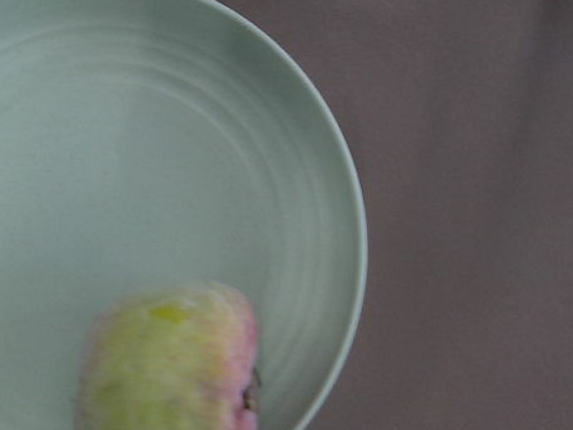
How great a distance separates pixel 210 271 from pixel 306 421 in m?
0.072

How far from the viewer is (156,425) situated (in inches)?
7.41

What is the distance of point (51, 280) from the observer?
0.821 ft

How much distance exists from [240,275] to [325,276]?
3.8 cm

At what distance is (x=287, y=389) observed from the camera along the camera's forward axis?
243 mm

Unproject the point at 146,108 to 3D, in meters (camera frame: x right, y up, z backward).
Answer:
(-0.062, 0.047, -0.249)

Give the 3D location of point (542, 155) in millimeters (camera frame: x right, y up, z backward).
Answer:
(113, 26, -261)

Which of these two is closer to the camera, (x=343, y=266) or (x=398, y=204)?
(x=343, y=266)

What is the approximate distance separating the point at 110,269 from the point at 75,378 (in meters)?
0.050

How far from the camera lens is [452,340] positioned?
0.263 m

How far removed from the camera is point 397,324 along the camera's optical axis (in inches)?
10.33

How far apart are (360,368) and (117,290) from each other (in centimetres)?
11.2

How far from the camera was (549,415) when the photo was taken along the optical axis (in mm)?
266

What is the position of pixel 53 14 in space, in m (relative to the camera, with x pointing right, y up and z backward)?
(-0.099, 0.085, -0.234)

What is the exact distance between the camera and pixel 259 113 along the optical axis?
243mm

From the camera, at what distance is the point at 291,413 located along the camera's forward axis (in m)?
0.239

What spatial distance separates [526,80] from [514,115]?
0.053 feet

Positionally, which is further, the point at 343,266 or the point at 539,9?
the point at 539,9

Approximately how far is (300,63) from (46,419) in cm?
19.1

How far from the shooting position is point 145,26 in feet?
0.784

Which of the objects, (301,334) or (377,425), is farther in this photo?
(377,425)
